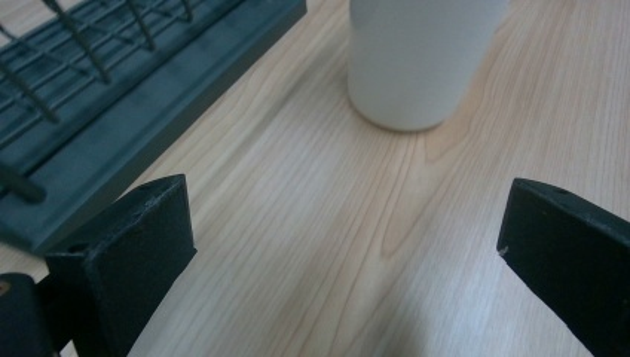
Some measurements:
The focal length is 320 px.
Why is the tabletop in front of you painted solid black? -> It isn't black; it's a light surface with a wood-grain pattern.
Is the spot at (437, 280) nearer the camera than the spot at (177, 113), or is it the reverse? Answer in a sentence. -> The spot at (437, 280) and the spot at (177, 113) differ in depth, and the closer of them is the spot at (437, 280).
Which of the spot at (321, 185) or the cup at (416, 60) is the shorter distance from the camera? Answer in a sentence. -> The spot at (321, 185) and the cup at (416, 60) differ in depth, and the closer of them is the cup at (416, 60).
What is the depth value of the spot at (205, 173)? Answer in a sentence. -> The image puts the spot at (205, 173) at a depth of 17.1 centimetres.
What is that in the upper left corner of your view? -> It's a dark rack or tray with thin wire bars.
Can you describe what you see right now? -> My two dark gripper fingers are over a light wood-grain surface, with the lower part of a pale, cup-like object ahead and a dark rack with wire bars at the upper left.
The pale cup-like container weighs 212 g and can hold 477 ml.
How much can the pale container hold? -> 477 ml
